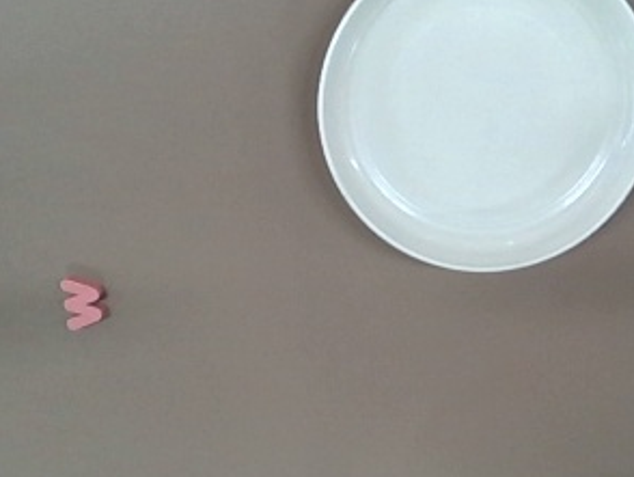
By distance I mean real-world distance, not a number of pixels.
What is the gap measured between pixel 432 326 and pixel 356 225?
0.283ft

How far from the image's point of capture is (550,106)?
1.618ft

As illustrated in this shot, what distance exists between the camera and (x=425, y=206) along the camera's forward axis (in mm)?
519

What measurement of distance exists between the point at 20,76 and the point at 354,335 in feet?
0.864

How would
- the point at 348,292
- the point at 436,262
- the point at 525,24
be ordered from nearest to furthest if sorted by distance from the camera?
the point at 525,24 → the point at 436,262 → the point at 348,292

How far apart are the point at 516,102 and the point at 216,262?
0.711ft

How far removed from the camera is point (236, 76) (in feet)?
1.681

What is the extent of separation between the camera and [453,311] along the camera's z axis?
0.547 metres

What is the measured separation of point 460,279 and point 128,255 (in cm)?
21.6

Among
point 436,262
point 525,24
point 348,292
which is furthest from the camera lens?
point 348,292

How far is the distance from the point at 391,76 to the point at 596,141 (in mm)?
131

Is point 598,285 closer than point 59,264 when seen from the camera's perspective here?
Yes

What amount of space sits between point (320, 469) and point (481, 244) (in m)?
0.204

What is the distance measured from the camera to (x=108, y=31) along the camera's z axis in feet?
1.679

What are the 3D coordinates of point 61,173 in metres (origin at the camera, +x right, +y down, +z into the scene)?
(-0.159, -0.041, 0.544)

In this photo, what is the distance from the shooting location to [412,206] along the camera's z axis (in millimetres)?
519

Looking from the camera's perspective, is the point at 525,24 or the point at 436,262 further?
the point at 436,262

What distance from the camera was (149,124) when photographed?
0.528 m

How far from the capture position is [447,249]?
1.698ft

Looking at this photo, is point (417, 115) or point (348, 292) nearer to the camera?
point (417, 115)

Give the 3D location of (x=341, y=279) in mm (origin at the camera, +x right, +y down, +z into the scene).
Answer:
(17, 27, 548)

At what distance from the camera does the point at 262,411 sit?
0.587 m

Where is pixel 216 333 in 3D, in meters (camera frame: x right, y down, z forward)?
(-0.065, 0.063, 0.570)
